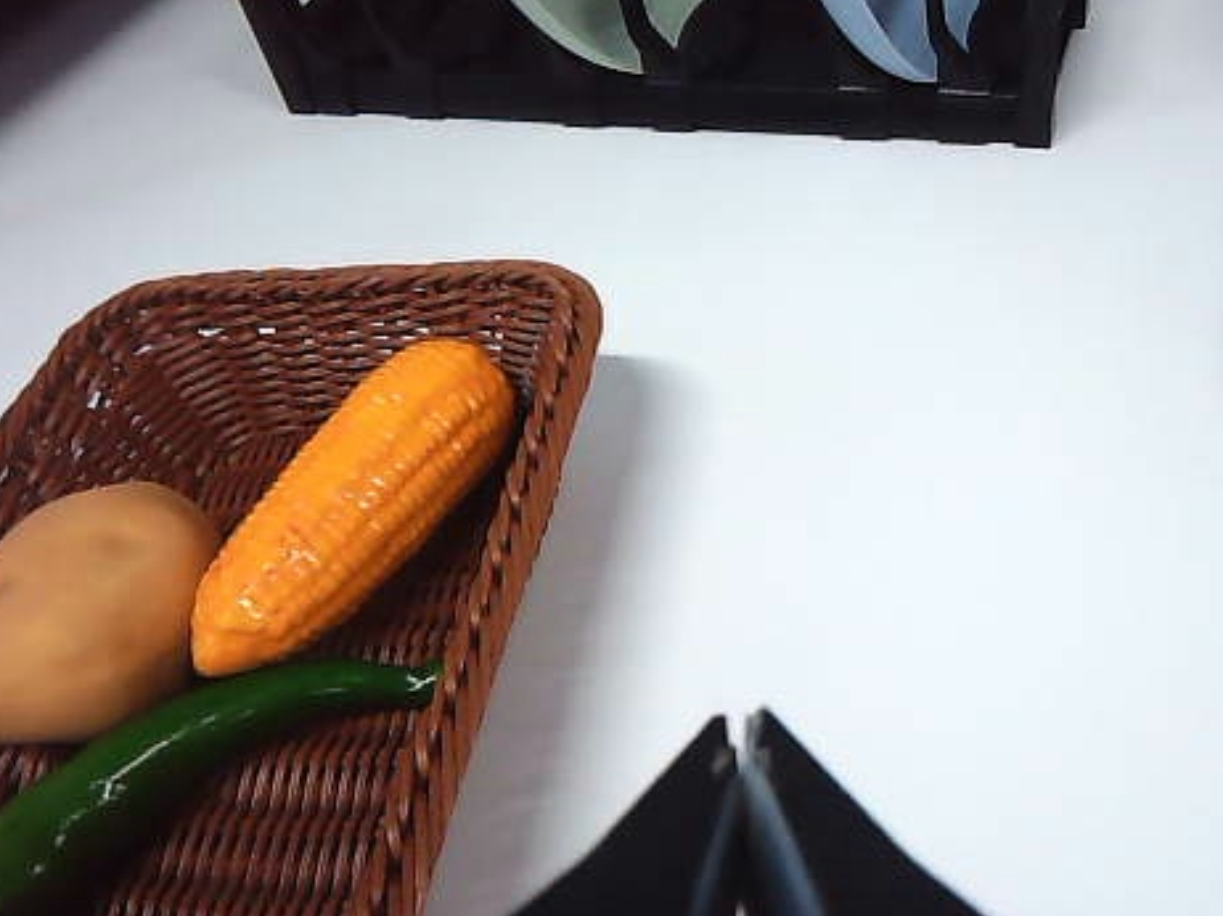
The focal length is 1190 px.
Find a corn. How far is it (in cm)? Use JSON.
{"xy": [358, 501], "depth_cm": 34.2}
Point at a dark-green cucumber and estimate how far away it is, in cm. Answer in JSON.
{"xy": [101, 816], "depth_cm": 30.4}
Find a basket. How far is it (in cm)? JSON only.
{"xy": [549, 340], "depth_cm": 37.4}
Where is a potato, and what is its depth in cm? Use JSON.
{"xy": [72, 607], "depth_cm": 31.2}
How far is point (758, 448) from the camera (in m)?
0.41
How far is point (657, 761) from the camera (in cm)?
33.7
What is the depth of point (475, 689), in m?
0.29
